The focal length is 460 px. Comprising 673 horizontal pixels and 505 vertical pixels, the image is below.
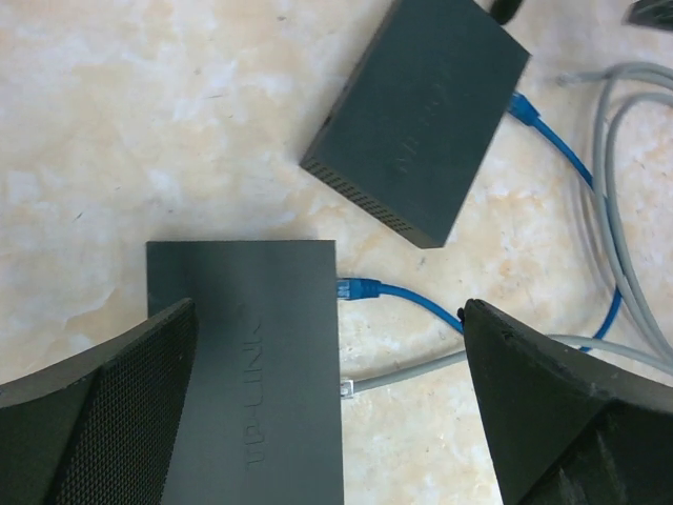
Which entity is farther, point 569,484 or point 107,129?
point 107,129

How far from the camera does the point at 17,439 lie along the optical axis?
0.203ft

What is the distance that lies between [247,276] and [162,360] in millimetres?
120

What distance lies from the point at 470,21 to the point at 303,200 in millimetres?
165

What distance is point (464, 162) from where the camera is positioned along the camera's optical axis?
0.29m

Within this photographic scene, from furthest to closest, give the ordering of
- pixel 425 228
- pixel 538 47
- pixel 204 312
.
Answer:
pixel 538 47, pixel 425 228, pixel 204 312

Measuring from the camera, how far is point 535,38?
358 mm

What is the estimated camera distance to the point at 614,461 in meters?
0.07

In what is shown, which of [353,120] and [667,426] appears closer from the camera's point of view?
[667,426]

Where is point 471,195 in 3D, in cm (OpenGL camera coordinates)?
(9.6, 4.1, -32.5)

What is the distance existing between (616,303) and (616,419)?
33.2 centimetres

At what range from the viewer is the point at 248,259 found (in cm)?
23.5

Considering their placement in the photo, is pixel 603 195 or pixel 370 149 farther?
pixel 603 195

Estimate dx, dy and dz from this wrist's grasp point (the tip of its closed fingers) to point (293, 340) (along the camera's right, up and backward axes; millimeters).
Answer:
(-21, -28, -94)

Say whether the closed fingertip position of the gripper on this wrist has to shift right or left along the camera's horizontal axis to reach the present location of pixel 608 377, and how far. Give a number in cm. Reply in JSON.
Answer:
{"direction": "right", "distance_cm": 5.3}

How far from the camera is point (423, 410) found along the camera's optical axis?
0.30 meters

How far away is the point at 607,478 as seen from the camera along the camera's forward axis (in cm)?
7.3

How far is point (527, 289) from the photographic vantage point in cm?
34.2

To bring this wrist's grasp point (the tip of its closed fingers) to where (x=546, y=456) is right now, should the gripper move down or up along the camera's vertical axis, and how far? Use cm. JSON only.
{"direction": "down", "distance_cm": 2.3}

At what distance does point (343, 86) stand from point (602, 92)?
0.24 meters

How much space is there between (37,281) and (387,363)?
20.3cm

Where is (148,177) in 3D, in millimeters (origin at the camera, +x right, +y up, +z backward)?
(-101, 40, -242)

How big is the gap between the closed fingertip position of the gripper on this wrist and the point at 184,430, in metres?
0.12

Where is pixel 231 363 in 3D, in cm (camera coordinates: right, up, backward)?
(-5.3, -5.6, -23.0)

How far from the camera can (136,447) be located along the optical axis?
100 mm

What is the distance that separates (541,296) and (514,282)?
28 millimetres

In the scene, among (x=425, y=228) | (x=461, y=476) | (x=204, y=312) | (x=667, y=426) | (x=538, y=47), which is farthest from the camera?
(x=538, y=47)
